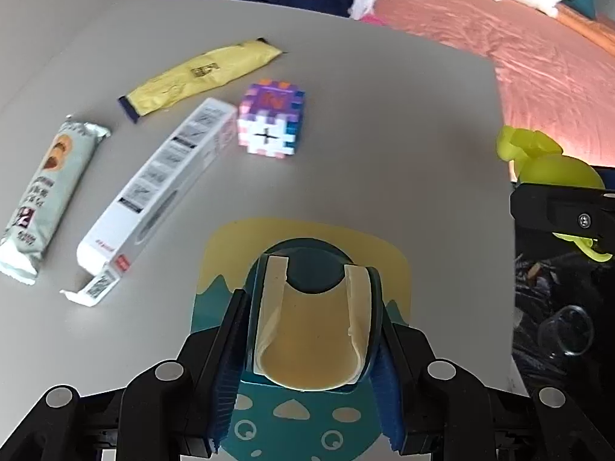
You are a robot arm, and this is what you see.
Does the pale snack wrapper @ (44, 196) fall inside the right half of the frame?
No

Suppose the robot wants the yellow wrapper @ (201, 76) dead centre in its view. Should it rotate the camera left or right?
Left

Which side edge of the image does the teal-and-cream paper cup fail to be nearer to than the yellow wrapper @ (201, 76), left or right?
Left

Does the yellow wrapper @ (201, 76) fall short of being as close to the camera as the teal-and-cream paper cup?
Yes

